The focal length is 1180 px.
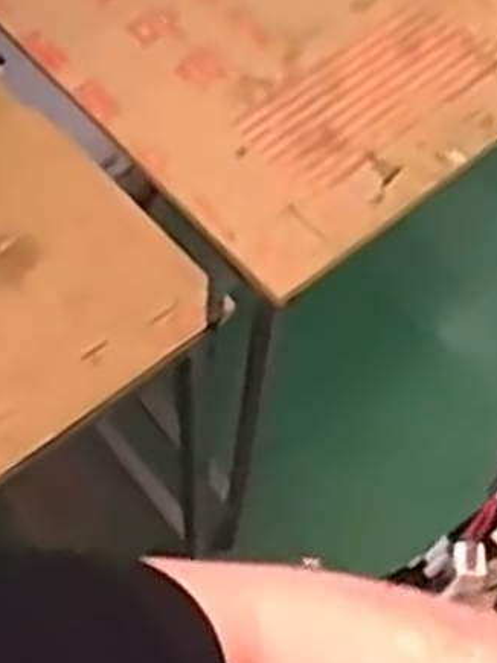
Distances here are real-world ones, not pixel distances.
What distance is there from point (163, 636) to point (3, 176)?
0.746 metres

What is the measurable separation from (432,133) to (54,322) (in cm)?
43.1

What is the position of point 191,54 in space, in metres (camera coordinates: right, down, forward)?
(-0.059, -0.288, 1.214)

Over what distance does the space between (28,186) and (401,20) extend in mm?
454

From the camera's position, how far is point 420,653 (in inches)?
16.39

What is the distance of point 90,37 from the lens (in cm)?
123.6

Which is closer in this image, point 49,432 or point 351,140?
point 49,432

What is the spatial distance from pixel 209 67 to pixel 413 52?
214mm

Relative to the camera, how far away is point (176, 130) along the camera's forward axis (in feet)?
3.847

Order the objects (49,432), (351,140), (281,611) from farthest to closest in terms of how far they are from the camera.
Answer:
(351,140), (49,432), (281,611)

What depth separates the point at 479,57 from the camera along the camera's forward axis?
1.238 meters

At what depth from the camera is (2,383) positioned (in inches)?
39.63

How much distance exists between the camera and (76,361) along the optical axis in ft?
3.326

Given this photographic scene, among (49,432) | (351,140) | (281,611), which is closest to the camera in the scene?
(281,611)

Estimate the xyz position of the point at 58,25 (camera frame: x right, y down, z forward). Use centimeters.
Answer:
(-20.7, -33.5, 126.4)

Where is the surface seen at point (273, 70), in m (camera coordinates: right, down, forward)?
(0.026, -0.269, 1.214)

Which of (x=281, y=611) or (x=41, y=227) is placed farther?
(x=41, y=227)

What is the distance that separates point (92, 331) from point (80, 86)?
0.907ft

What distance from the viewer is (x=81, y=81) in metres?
1.157

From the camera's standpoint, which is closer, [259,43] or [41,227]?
[41,227]

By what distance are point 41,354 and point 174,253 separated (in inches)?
6.09

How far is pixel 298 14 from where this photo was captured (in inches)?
50.13

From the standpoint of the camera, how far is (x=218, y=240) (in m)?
1.081
